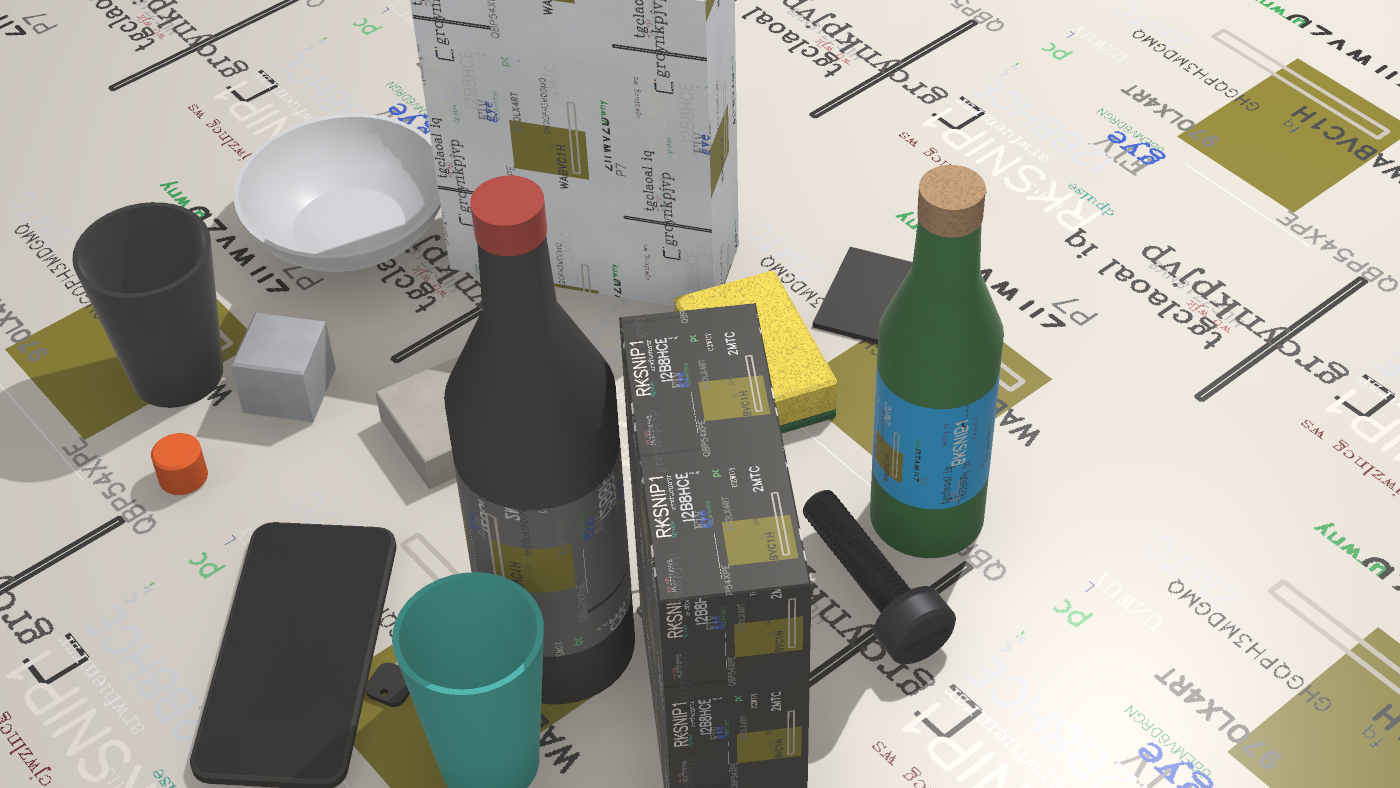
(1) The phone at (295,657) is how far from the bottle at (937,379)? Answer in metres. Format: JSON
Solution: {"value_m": 0.347}
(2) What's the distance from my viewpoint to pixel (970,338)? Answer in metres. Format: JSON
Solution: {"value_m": 1.056}
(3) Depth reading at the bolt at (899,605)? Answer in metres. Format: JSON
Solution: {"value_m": 1.099}
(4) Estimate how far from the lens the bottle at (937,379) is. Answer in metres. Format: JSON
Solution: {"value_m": 1.065}
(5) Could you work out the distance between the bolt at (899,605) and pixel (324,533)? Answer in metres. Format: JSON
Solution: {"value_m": 0.304}
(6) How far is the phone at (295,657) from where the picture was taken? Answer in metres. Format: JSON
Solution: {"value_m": 1.122}
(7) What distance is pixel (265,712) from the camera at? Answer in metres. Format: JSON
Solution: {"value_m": 1.100}
